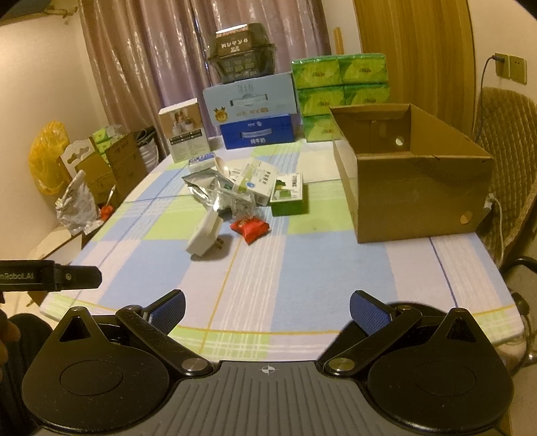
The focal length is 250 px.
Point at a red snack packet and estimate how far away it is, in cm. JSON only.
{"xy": [252, 229], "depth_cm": 40.2}
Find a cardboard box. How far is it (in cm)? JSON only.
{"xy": [267, 96], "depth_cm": 66.0}
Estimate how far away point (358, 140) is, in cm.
57.0
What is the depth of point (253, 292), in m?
0.318
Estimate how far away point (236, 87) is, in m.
0.655
